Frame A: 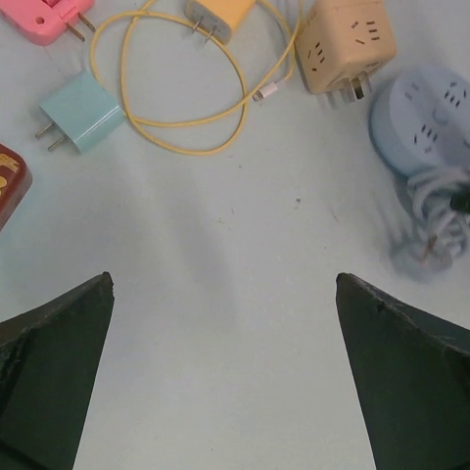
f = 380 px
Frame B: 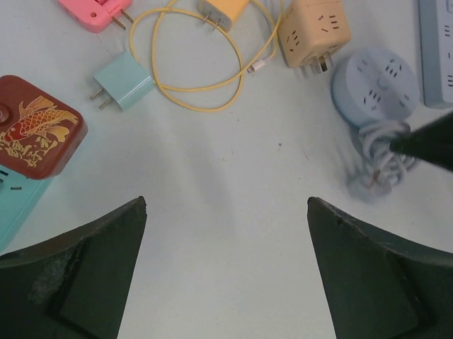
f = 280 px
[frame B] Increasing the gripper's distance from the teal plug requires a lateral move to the right.
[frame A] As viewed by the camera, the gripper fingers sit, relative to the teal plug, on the right.
